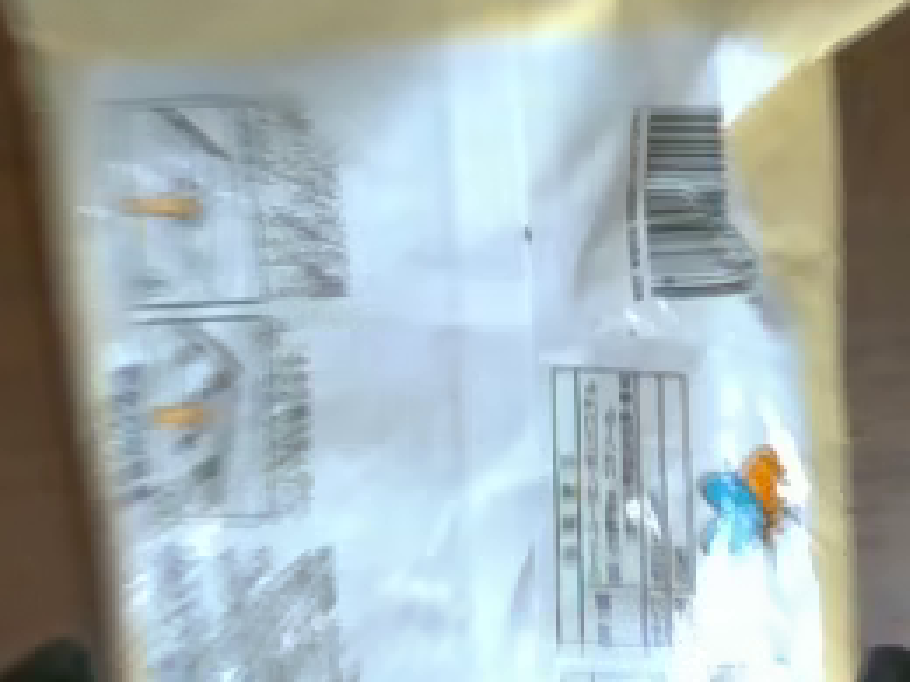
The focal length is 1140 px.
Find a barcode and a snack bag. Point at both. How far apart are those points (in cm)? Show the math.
Barcode: at (666, 169), depth ~ 17.4 cm
Snack bag: at (337, 414), depth ~ 18.5 cm
Gap in the image plane ~ 6.5 cm
Depth gap = 18.5 - 17.4 = 1.1 cm
Distance = sqrt(gap in the image plane**2 + depth gap**2) = sqrt(6.5**2 + 1.1**2) = 6.6 cm
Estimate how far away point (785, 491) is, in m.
0.187
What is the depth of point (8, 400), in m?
0.198
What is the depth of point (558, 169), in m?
0.174
